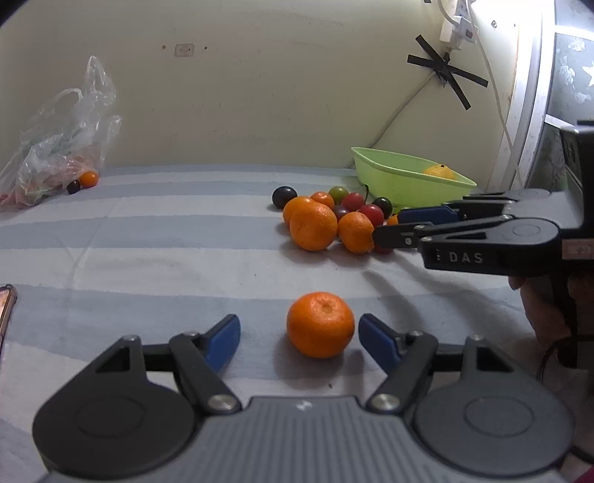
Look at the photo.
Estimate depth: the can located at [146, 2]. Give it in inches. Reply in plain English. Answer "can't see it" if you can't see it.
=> can't see it
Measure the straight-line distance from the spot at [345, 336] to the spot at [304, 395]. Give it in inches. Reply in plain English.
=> The spot at [304, 395] lies at a distance from the spot at [345, 336] of about 1.5 inches.
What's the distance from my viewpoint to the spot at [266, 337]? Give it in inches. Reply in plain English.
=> Looking through the camera, the spot at [266, 337] is about 6.2 inches away.
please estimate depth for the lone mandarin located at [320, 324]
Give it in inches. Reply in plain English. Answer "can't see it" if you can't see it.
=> From where the picture was taken, the lone mandarin located at [320, 324] is about 5.4 inches away.
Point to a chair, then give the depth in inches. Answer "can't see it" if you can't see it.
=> can't see it
